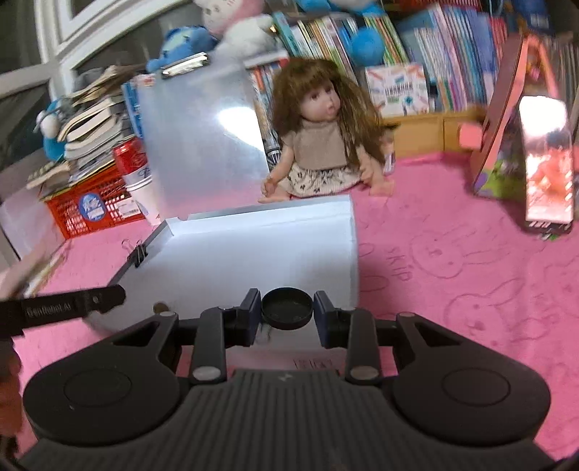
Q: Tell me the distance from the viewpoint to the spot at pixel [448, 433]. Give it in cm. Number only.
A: 3.3
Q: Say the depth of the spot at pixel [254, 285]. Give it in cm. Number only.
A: 28.5
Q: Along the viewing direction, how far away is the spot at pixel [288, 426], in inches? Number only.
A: 1.6
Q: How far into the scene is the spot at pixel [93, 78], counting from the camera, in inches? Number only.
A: 19.8
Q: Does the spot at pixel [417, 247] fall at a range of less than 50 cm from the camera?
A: yes
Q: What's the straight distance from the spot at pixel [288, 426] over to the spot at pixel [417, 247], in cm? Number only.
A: 28.0
